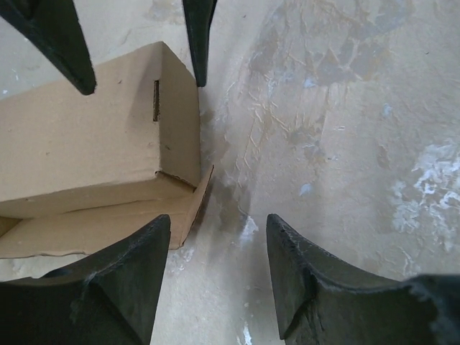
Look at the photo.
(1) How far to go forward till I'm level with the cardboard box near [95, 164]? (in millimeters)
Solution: 40 mm
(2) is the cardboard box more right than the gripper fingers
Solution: no
